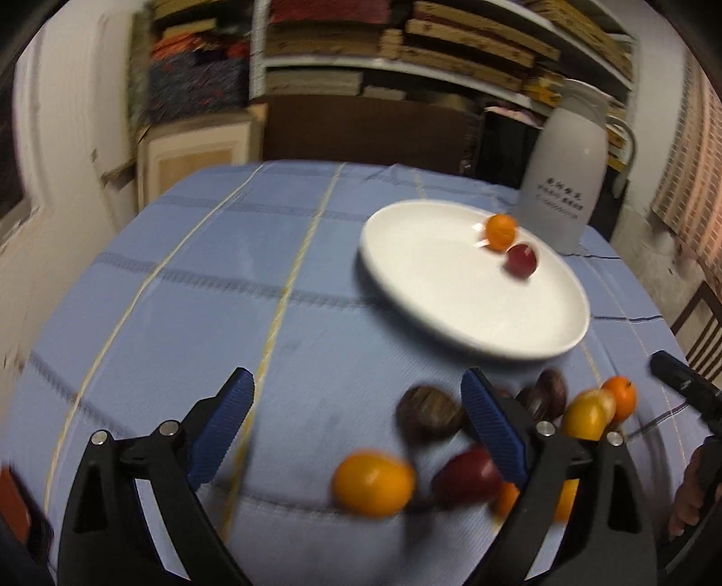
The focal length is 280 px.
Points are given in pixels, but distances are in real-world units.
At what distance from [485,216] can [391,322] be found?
236 mm

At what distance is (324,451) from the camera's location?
14.7 cm

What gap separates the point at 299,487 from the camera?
0.421ft

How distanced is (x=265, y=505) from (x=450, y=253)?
30.2 cm

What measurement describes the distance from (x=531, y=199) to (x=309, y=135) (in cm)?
89.1

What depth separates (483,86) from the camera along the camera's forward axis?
81.5 cm

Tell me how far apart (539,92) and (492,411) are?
1340mm

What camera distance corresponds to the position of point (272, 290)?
244 mm

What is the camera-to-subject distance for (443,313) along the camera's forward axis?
23.4cm

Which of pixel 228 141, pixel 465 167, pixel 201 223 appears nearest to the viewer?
pixel 201 223

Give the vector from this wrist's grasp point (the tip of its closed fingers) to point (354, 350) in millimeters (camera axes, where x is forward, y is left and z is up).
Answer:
(75, 2, -5)

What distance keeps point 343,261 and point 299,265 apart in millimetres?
45

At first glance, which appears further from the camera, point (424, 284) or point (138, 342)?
point (424, 284)

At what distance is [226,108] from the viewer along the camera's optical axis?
2.956 ft

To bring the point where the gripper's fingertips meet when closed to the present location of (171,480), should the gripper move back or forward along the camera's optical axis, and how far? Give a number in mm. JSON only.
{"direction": "back", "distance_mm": 84}

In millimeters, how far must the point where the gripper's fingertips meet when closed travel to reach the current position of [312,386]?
63

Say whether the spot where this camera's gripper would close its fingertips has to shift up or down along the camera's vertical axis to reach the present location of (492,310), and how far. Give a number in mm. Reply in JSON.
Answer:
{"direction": "up", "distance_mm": 22}

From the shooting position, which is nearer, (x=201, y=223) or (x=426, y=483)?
(x=426, y=483)

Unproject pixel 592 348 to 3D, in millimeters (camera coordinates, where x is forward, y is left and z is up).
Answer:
(221, -261, -58)

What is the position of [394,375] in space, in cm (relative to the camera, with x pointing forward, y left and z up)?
(19.2, -2.7, -5.6)

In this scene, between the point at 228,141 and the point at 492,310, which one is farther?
the point at 228,141

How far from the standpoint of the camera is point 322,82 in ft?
2.84

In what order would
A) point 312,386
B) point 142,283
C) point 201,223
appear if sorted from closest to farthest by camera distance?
point 312,386, point 142,283, point 201,223

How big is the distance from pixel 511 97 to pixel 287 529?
141.6 cm

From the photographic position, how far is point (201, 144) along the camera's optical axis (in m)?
0.89

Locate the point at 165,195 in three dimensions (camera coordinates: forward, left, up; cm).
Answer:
(38.7, 34.1, 18.1)

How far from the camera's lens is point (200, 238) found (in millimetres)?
297
